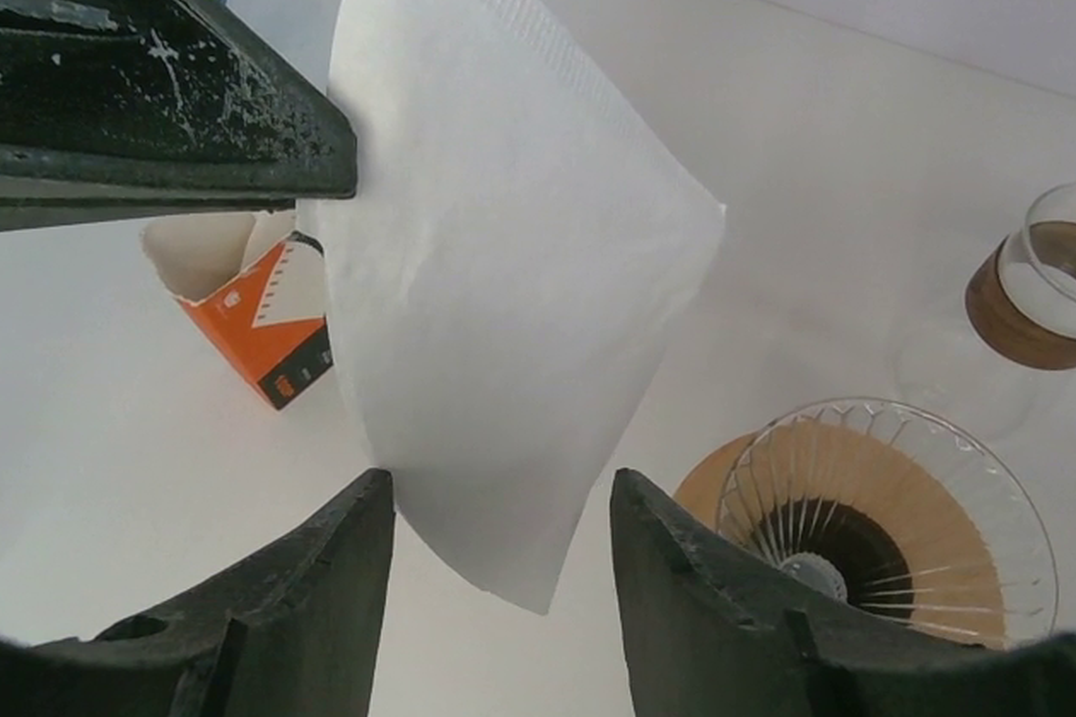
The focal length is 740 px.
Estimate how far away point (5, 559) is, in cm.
42.5
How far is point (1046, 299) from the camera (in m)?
0.334
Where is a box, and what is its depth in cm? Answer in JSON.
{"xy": [239, 265], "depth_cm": 36.5}
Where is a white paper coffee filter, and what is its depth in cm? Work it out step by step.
Location: (521, 243)
Opposite edges: (372, 457), (570, 38)
Apparent size = √((570 − 372)² + (457 − 38)²) = 463 px
True size ≈ 8.7 cm
Depth = focal length × true size / apparent size = 740 × 8.7 / 463 = 13.9 cm
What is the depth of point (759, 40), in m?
0.577
